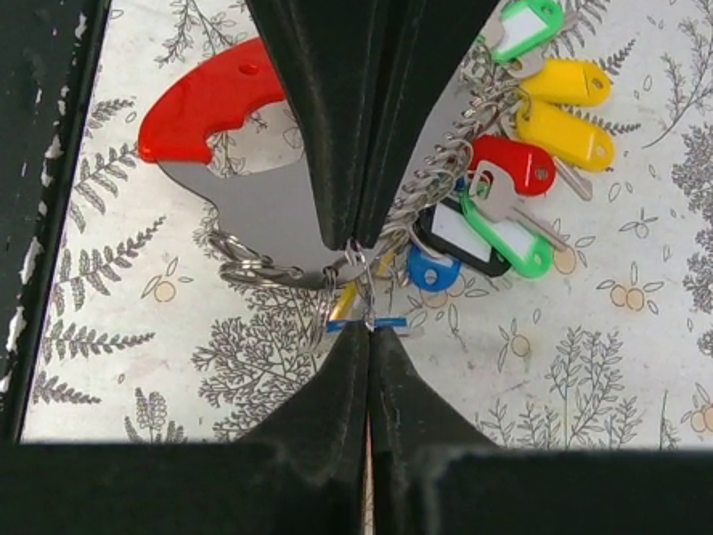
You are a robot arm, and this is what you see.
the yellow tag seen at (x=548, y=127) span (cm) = 4.7
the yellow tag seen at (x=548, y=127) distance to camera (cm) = 27.0
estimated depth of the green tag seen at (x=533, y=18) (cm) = 28.0
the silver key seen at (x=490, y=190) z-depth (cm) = 25.8
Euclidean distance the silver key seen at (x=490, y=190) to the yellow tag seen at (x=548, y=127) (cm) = 4.1
